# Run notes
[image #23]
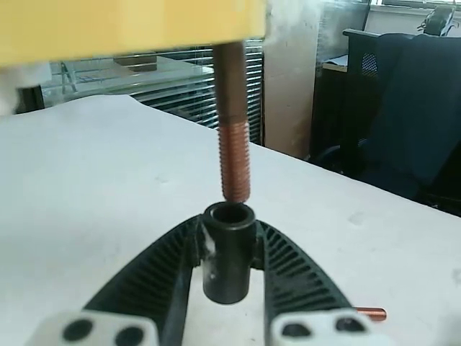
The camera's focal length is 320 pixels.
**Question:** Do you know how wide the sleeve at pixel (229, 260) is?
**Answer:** 2.2 cm

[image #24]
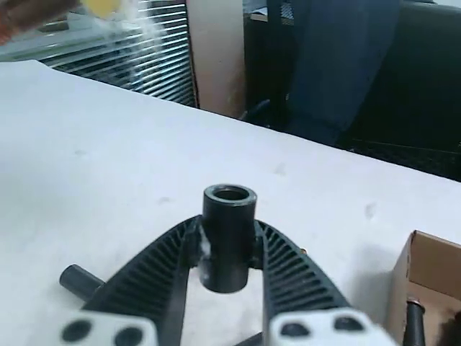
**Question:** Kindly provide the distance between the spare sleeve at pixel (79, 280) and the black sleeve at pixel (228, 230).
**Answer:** 17.3 cm

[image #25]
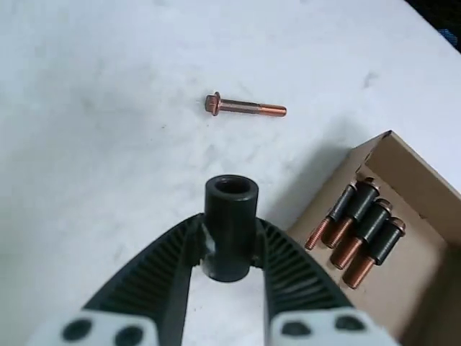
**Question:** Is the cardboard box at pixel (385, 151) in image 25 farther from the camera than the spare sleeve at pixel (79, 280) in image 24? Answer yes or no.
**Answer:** Yes

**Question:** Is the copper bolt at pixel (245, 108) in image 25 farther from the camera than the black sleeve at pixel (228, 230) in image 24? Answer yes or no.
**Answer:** Yes

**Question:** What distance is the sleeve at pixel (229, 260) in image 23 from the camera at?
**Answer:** 12.1 cm

